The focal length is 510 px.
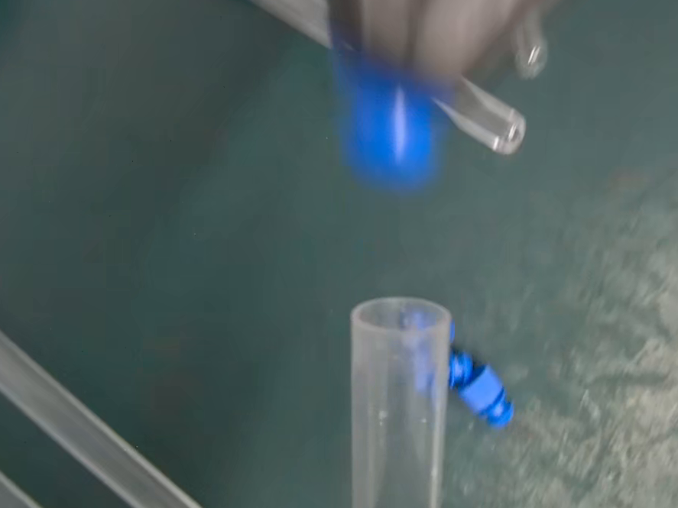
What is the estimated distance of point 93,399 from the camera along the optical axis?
226 millimetres

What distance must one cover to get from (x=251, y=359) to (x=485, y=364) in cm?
9.6

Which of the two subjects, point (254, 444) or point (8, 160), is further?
point (8, 160)

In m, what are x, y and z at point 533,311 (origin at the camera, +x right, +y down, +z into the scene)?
(0.079, 0.022, 0.200)

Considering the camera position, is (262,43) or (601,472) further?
(262,43)

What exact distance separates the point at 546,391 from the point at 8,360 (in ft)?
0.74

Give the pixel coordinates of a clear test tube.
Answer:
(402,410)

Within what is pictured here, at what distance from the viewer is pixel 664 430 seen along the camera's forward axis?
18.6 cm

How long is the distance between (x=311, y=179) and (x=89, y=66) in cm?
11.3

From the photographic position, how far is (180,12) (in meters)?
0.24

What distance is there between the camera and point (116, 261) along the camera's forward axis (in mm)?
232

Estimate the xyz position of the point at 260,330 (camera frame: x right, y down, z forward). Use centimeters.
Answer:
(-3.1, 3.0, 21.8)

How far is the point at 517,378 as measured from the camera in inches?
7.80

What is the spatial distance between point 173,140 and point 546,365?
0.18m

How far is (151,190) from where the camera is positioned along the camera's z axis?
9.20 inches

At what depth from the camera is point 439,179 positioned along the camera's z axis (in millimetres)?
213

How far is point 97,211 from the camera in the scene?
0.24 m
